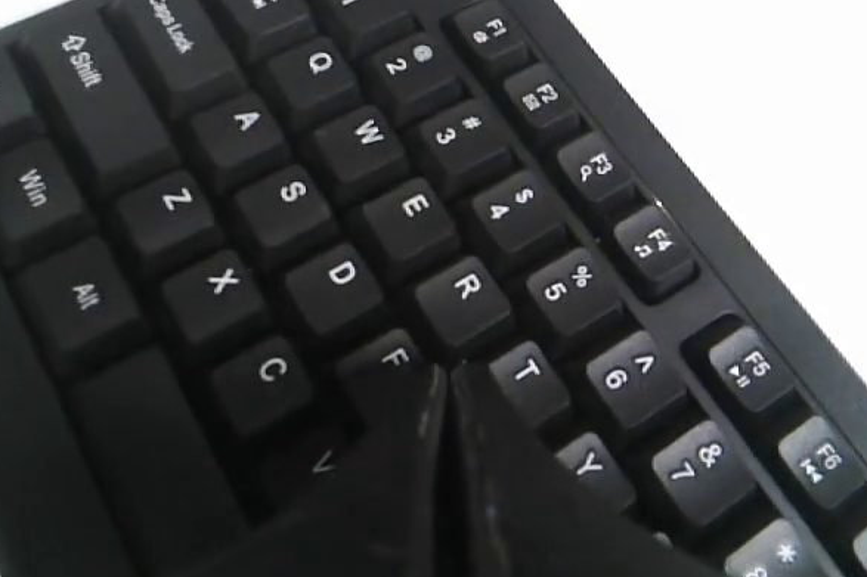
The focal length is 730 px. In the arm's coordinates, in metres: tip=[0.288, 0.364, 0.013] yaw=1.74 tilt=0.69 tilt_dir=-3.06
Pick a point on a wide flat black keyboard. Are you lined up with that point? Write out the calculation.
Wide flat black keyboard: at (343, 282)
Going straight down, the gripper lands at: (445, 457)
Gap right in the picture ≈ -0.019 m
Gap up in the picture ≈ 0.031 m
Picture right, in the arm's axes = (cos(yaw), sin(yaw)) = (cos(1.74), sin(1.74)) = (-0.168, 0.986)
Picture up, in the arm's axes = (-sin(yaw), cos(yaw)) = (-0.986, -0.168)
Move = gap right × picture right + gap up × picture up = -0.019 × (-0.168, 0.986) + 0.031 × (-0.986, -0.168) = (-0.027, -0.024) m
Goal = tip + move = (0.288, 0.364) + (-0.027, -0.024) = (0.261, 0.340) m
Length of the move = √((-0.027)² + (-0.024)²) = 0.036 m
Lined up (within 0.02 m)? 0.036 ≥ 0.02, so no
